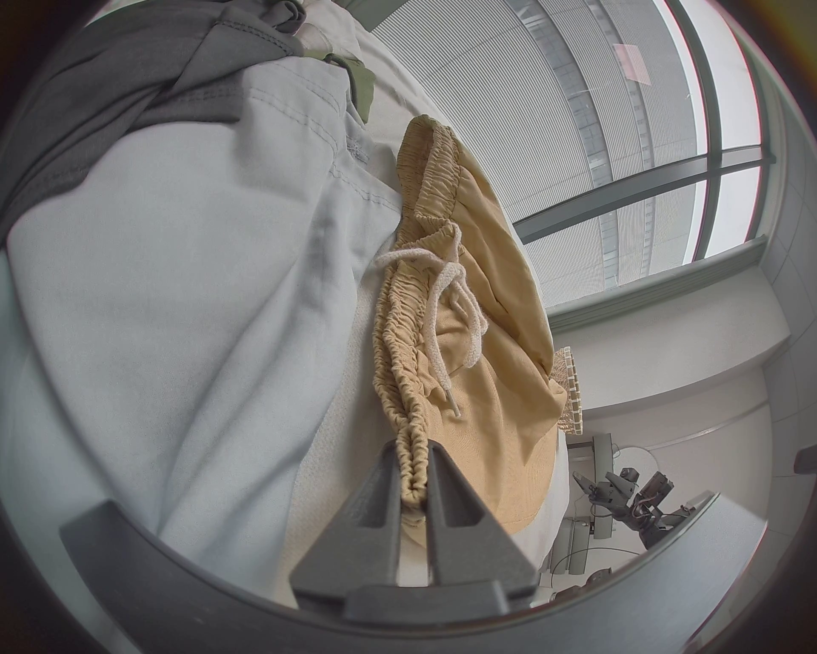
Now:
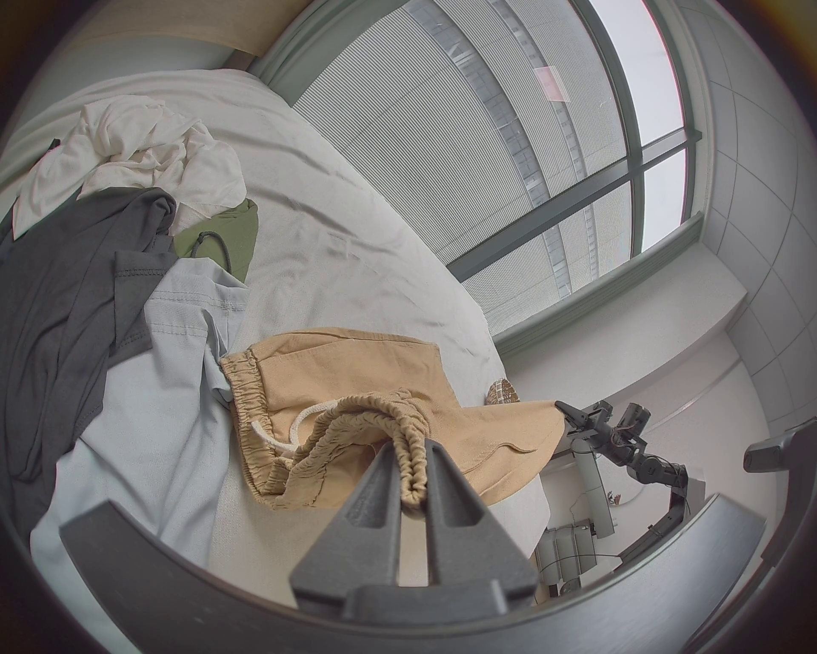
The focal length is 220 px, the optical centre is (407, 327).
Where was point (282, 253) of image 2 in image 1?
[395, 134]
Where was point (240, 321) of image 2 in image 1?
[364, 168]
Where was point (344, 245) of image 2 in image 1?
hidden
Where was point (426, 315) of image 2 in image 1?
hidden
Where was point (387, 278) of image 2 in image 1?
hidden
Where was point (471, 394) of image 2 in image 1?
hidden
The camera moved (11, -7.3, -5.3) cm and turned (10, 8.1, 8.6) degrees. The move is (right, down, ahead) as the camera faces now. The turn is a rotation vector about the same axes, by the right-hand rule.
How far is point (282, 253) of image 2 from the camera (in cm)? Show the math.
Match in image 1: (395, 134)
Lens distortion: too large to triangulate
Depth ≈ 29.4 cm
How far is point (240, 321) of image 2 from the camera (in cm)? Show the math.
Match in image 1: (364, 168)
Lens distortion: too large to triangulate
Depth ≈ 19.5 cm
